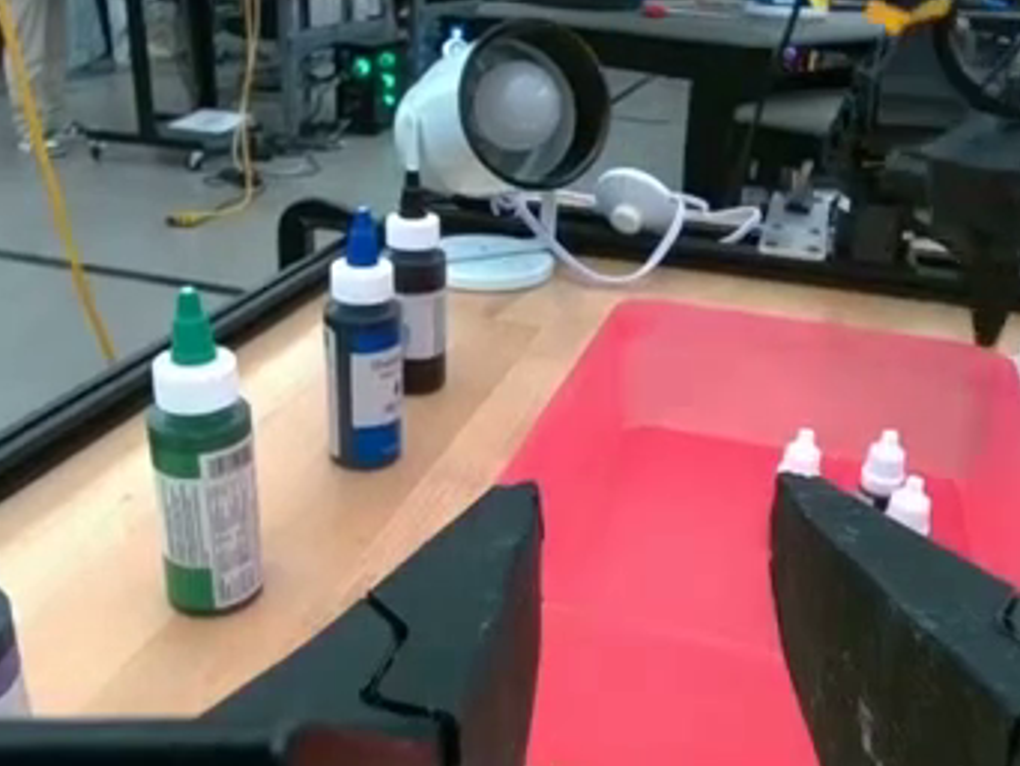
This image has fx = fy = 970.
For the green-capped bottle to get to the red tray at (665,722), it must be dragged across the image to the right.
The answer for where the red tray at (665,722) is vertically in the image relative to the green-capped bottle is down.
